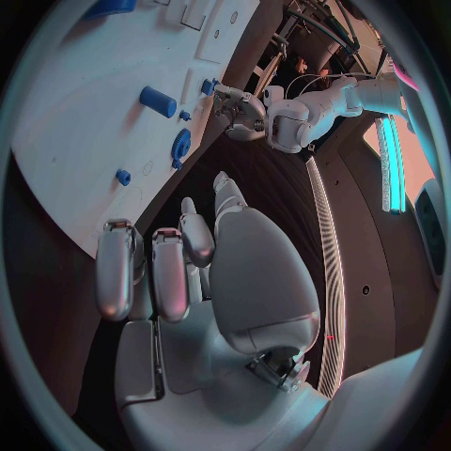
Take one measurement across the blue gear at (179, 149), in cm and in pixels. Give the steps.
Physical size ~ 7.6 cm
Opposite edges: (172, 166), (188, 130)
Size in pixels = sqrt((188 - 172)**2 + (166 - 130)**2) = 39 px
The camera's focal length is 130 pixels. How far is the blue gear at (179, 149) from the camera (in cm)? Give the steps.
Distance from the camera = focal length * physical size / size in pixels = 130 * 7.6 / 39 = 25.3 cm
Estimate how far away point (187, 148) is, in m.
0.26
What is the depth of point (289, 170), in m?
1.68
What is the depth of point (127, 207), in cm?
17.2
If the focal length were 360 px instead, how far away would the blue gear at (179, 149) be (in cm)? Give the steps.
Distance from the camera = focal length * physical size / size in pixels = 360 * 7.6 / 39 = 70.2 cm
